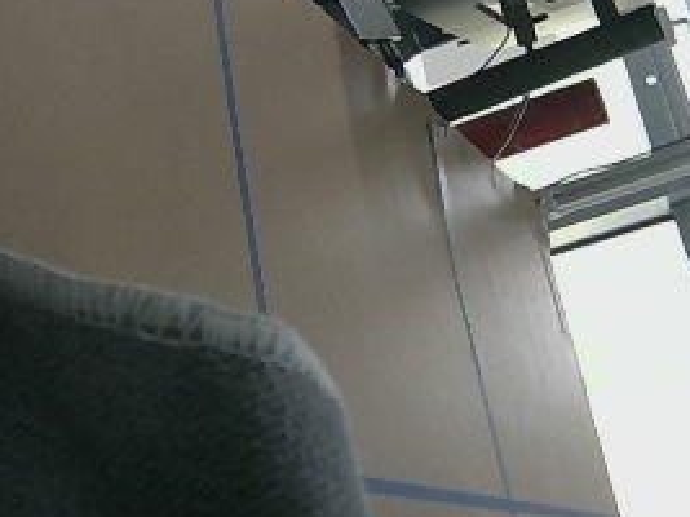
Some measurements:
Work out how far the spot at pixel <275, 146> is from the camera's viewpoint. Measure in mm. 819 millimeters.
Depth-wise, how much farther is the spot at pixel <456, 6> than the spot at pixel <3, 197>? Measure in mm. 647 millimeters.
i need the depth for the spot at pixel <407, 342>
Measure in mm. 940 millimeters.
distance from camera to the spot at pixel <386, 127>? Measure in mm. 1056 millimeters.
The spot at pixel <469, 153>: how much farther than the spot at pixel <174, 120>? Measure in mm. 599 millimeters.
